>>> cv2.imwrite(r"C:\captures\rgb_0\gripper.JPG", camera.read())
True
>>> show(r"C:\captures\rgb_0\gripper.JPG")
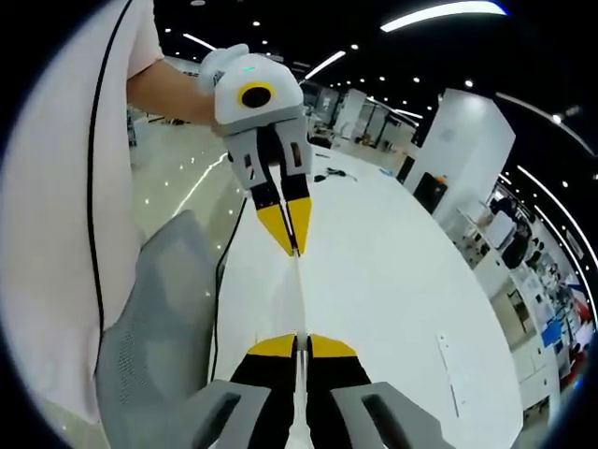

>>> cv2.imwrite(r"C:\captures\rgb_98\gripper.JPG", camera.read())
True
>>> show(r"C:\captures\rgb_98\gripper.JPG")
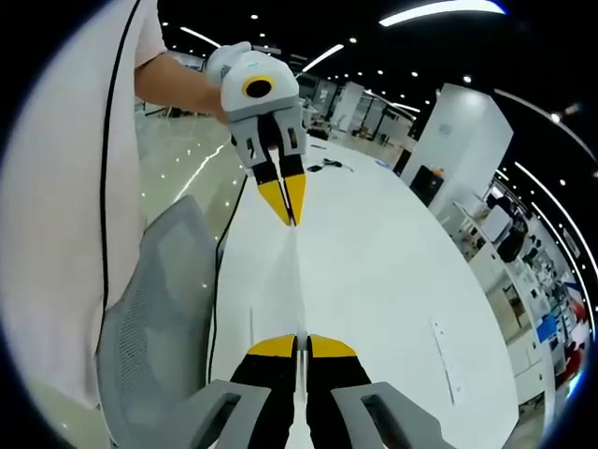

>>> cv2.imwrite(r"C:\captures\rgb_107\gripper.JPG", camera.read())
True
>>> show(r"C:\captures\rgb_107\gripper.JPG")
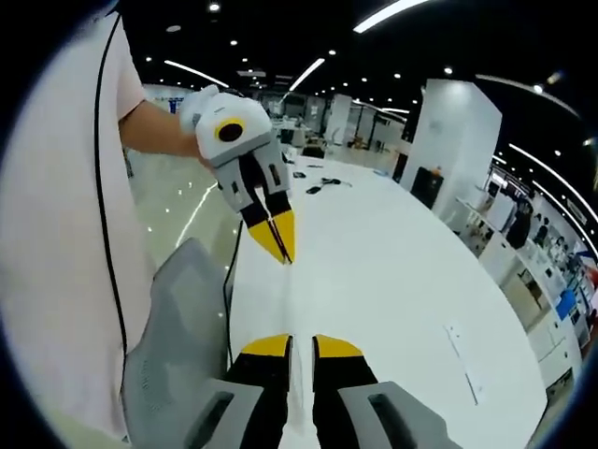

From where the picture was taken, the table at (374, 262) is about 61.6 cm away.
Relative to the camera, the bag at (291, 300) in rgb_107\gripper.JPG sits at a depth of 45.6 cm.
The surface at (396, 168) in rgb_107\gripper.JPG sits 320.1 cm from the camera.
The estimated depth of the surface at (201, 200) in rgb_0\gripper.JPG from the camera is 215.1 cm.
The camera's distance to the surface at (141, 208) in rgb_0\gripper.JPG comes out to 174.1 cm.
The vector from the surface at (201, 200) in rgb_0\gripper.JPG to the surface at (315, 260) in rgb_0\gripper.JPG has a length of 211.1 cm.
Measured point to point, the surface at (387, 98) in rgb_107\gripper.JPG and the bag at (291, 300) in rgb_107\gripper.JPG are 648.7 cm apart.
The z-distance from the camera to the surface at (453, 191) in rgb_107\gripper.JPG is 206.3 cm.
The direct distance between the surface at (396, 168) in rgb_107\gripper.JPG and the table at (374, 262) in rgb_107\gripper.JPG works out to 332.7 cm.
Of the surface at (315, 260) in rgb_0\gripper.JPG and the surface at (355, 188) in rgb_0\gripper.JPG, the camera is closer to the surface at (315, 260) in rgb_0\gripper.JPG.
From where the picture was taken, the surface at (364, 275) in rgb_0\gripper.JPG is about 53.8 cm away.
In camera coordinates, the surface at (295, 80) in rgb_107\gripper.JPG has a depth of 462.0 cm.
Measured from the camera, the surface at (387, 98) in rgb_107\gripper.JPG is 437.3 cm away.
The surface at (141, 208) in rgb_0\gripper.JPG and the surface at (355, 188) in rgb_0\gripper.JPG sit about 227.7 cm from each other.
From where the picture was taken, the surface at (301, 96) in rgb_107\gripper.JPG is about 509.9 cm away.
